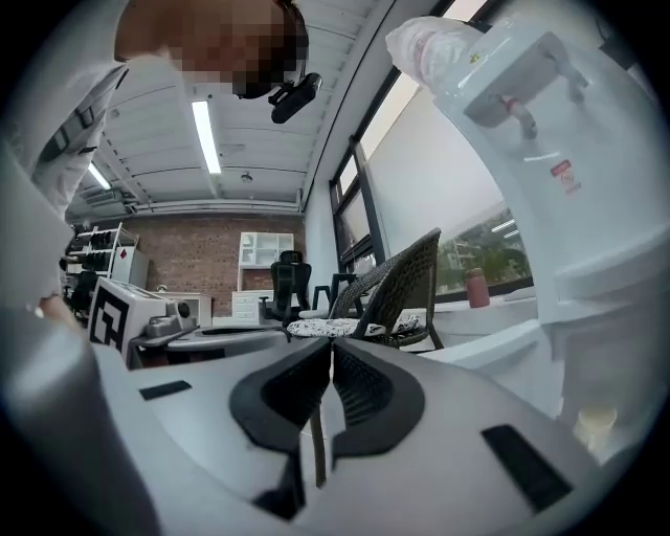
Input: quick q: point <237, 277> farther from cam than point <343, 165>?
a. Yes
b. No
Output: a. Yes
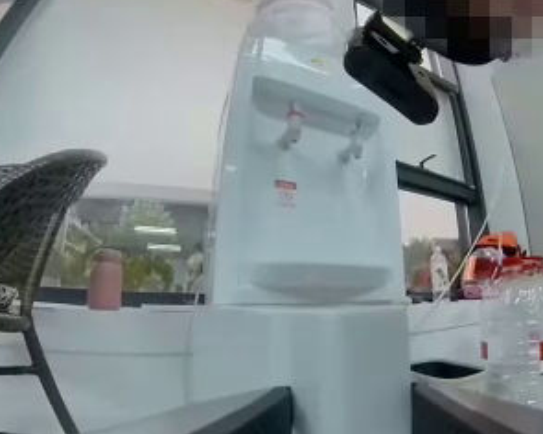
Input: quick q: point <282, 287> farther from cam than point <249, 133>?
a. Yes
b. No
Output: b. No
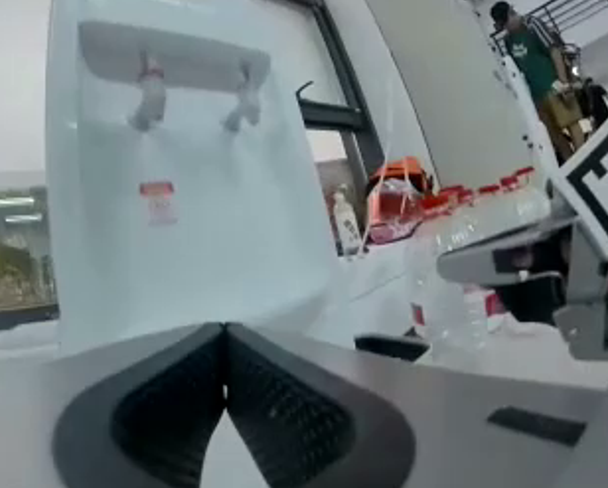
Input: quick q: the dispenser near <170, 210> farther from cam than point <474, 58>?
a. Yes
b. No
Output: b. No
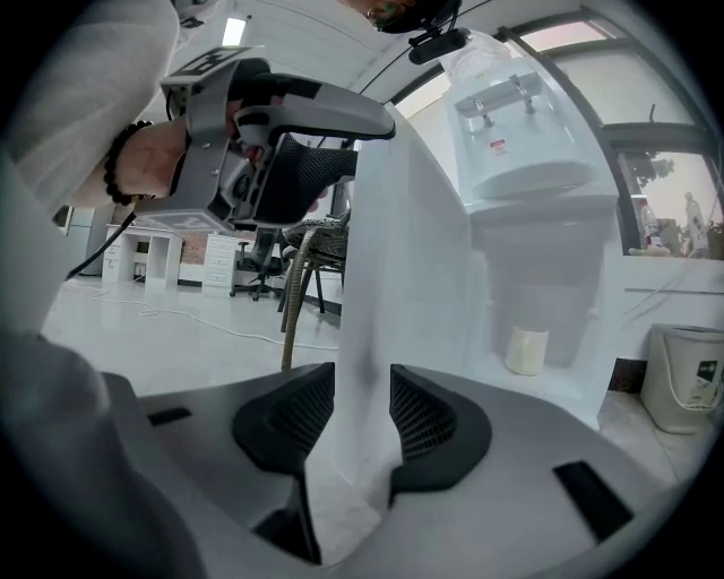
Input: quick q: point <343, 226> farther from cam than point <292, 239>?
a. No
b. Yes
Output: a. No
